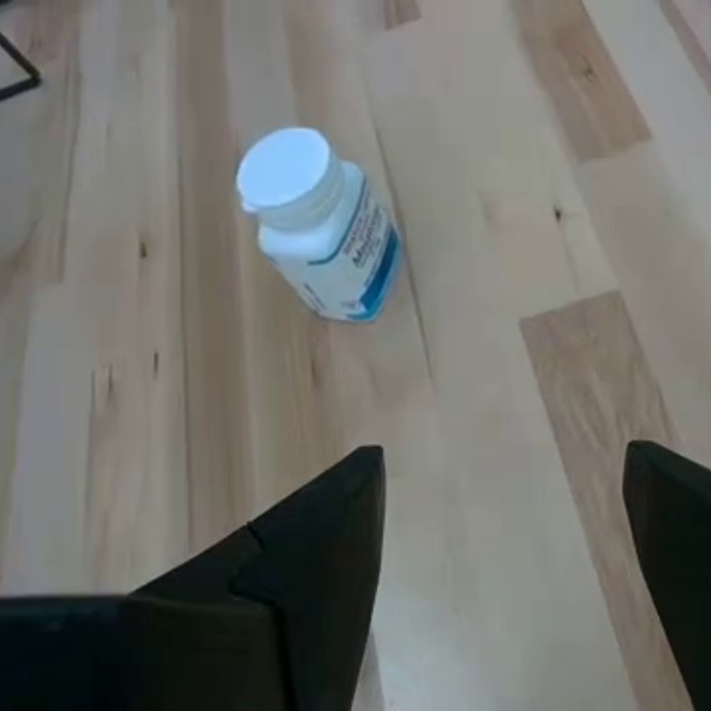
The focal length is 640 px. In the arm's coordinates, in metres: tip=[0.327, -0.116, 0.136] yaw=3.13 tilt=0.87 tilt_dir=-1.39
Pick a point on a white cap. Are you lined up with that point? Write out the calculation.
White cap: at (291, 164)
Spot straight below the gripper: (561, 599)
Error right in the picture ≈ -0.084 m
Error up in the picture ≈ 0.146 m
Picture right, in the arm's axes = (cos(yaw), sin(yaw)) = (cos(3.13), sin(3.13)) = (-1.000, 0.012)
Picture up, in the arm's axes = (-sin(yaw), cos(yaw)) = (-0.012, -1.000)
Move = error right · picture right + error up · picture up = -0.084 · (-1.000, 0.012) + 0.146 · (-0.012, -1.000) = (0.082, -0.147) m
Goal = tip + move = (0.327, -0.116) + (0.082, -0.147) = (0.409, -0.263) m
Distance to move = √(0.082² + (-0.147)²) = 0.168 m
Lined up (within 0.02 m)? 0.168 ≥ 0.02, so no
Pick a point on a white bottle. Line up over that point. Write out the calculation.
White bottle: at (326, 228)
Spot straight below the gripper: (561, 599)
Error right in the picture ≈ -0.077 m
Error up in the picture ≈ 0.132 m
Picture right, in the arm's axes = (cos(yaw), sin(yaw)) = (cos(3.13), sin(3.13)) = (-1.000, 0.012)
Picture up, in the arm's axes = (-sin(yaw), cos(yaw)) = (-0.012, -1.000)
Move = error right · picture right + error up · picture up = -0.077 · (-1.000, 0.012) + 0.132 · (-0.012, -1.000) = (0.075, -0.133) m
Goal = tip + move = (0.327, -0.116) + (0.075, -0.133) = (0.402, -0.249) m
Distance to move = √(0.075² + (-0.133)²) = 0.153 m
Lined up already (within 0.02 m)? 0.153 ≥ 0.02, so no
